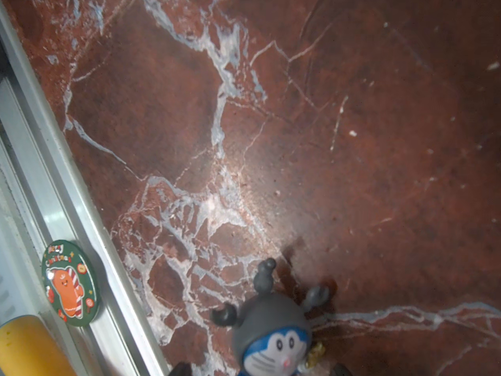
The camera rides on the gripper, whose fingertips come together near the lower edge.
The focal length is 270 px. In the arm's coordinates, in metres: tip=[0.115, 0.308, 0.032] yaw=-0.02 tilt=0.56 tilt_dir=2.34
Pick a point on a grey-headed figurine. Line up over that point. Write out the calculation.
Grey-headed figurine: at (272, 349)
Where the gripper would land: (253, 375)
Error right in the picture ≈ 0.009 m
Error up in the picture ≈ 0.013 m
Picture right, in the arm's axes = (cos(yaw), sin(yaw)) = (cos(-0.02), sin(-0.02)) = (1.000, -0.020)
Picture up, in the arm's axes = (-sin(yaw), cos(yaw)) = (0.020, 1.000)
Move = error right × picture right + error up × picture up = 0.009 × (1.000, -0.020) + 0.013 × (0.020, 1.000) = (0.009, 0.013) m
New position = tip + move = (0.115, 0.308) + (0.009, 0.013) = (0.124, 0.321) m
Length of the move = √(0.009² + 0.013²) = 0.016 m
Lined up before moving (within 0.02 m)? 0.016 < 0.02, so yes
